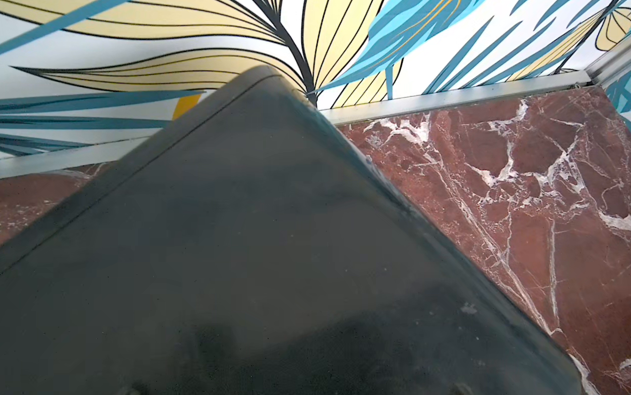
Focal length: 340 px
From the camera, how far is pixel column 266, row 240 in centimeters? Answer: 12.6
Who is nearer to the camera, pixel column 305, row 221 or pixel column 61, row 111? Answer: pixel column 305, row 221
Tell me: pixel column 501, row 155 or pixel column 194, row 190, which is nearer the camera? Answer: pixel column 194, row 190
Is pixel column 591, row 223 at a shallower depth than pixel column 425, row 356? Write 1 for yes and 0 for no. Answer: 0
